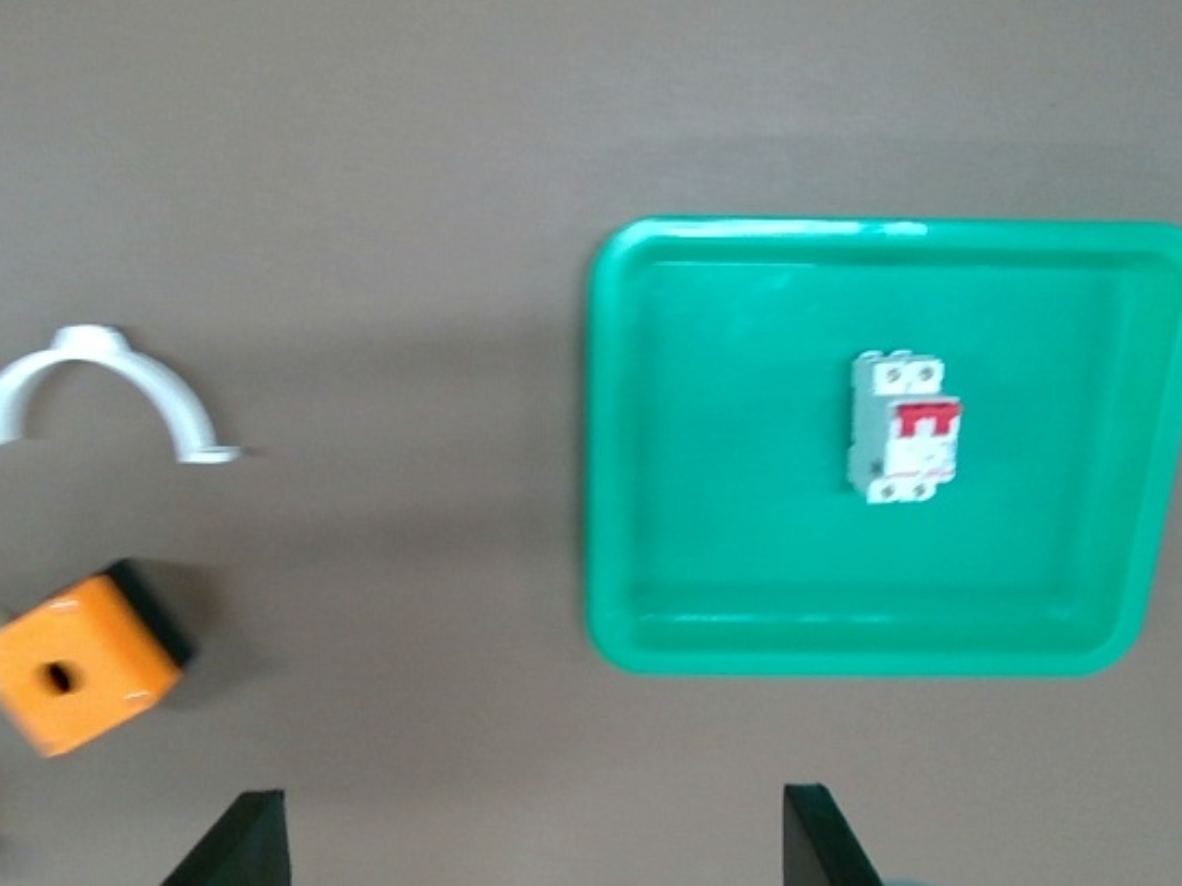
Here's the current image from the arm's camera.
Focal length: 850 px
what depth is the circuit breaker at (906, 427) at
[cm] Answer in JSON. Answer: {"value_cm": 42.5}
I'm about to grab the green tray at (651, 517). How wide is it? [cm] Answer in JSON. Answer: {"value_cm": 33.6}
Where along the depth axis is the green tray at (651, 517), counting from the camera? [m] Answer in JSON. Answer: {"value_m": 0.512}
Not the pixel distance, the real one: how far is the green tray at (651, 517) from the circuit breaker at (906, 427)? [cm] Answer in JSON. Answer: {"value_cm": 15.8}
